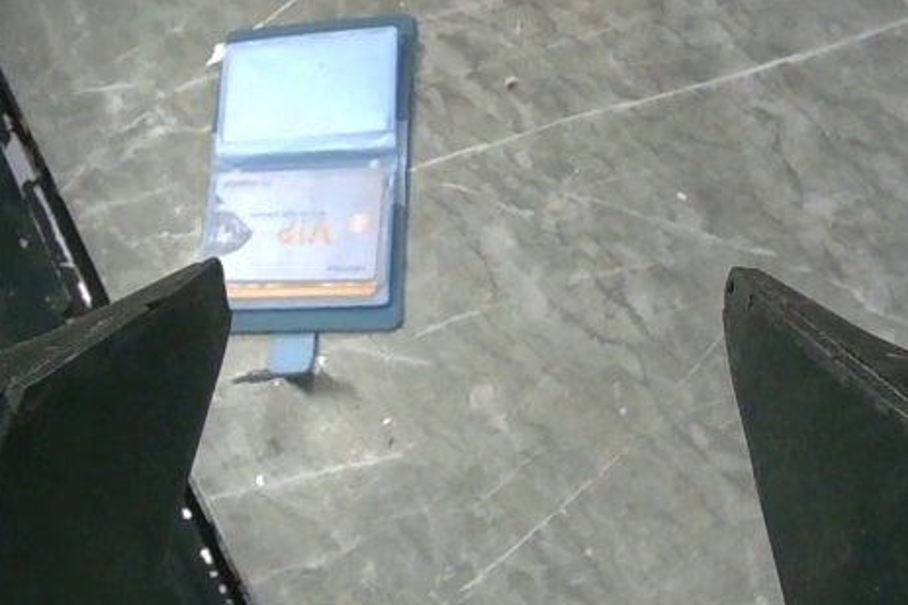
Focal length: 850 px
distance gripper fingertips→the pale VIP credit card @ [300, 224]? Around 10.4 inches to the pale VIP credit card @ [300, 224].
